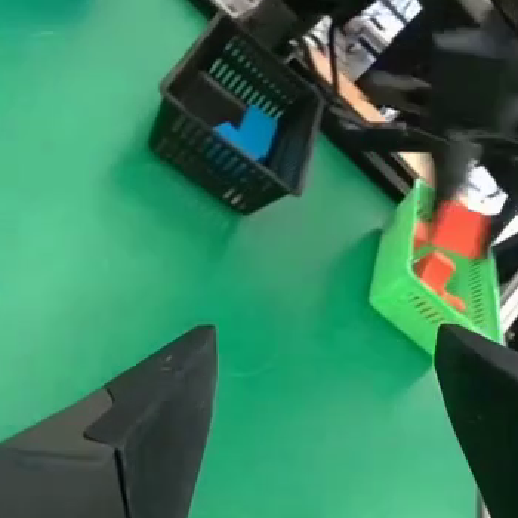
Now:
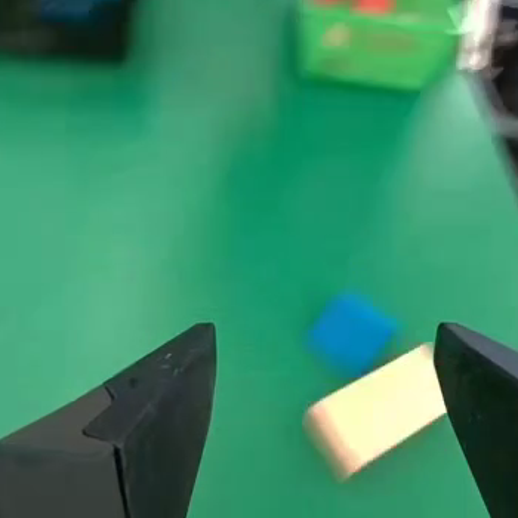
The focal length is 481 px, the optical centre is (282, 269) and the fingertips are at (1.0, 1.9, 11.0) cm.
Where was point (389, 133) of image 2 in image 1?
[406, 383]
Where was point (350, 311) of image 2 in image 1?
out of view
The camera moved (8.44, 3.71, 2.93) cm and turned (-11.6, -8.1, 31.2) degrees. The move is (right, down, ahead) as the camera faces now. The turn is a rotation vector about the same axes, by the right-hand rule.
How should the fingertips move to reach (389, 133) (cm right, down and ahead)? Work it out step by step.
Match in image 1: (406, 383)
Lens distortion: small
Without the rotation = (406, 383) rotated by (11.6, 8.1, -31.2) degrees = (494, 190)
Disparity in x = 494 − 389 = 105 px
Pixels from centre = 494 − 282 = 212 px
Depth = (focal length × move right − pixels from centre × move ahead) / disparity = (481 × 8.44 − 212 × 2.93) / 105 = (4059.64 − 621.16) / 105 = 3438.48 / 105 = 32.7 cm
Right of the camera = (x − centre x) × depth / focal length = (389 − 282) × 32.7 / 481 = 7.3 cm
Down from the camera = (y − centre y) × depth / focal length = (133 − 269) × 32.7 / 481 = -9.2 cm
Offset = (right, down, depth) − fingertips = (7.3, -9.2, 32.7) − (1.0, 1.9, 11.0) = (6.3, -11.1, 21.7) cm
Between the fingers? no
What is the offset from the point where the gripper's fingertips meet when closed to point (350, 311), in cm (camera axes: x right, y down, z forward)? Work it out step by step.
Match in image 1: out of view, so can't triangulate
Depth ≈ 22.7 cm
Right of the camera = (x − centre x) × depth / focal length = (350 − 282) × 22.7 / 481 = 3.2 cm
Down from the camera = (y − centre y) × depth / focal length = (311 − 269) × 22.7 / 481 = 2.0 cm
Offset = (right, down, depth) − fingertips = (3.2, 2.0, 22.7) − (1.0, 1.9, 11.0) = (2.2, 0.1, 11.7) cm
Between the fingers? no
